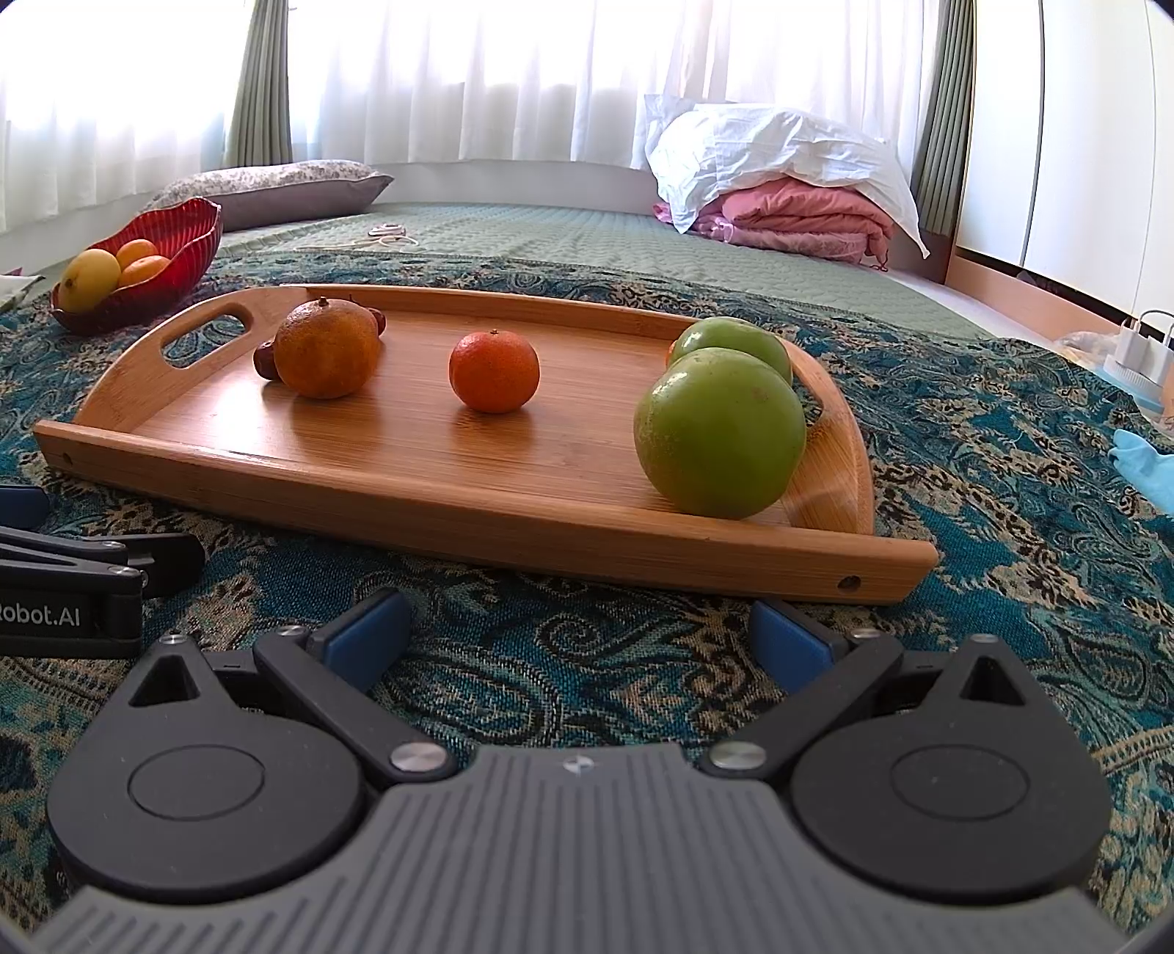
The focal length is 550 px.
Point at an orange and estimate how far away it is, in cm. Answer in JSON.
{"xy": [491, 365], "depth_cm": 23.1}
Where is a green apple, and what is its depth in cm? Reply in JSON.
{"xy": [719, 432], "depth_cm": 16.2}
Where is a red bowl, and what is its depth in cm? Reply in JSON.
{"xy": [185, 233], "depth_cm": 46.7}
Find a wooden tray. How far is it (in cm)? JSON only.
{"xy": [467, 465], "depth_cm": 20.6}
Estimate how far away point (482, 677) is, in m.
0.13
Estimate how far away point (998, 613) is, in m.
0.15
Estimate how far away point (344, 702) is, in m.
0.07
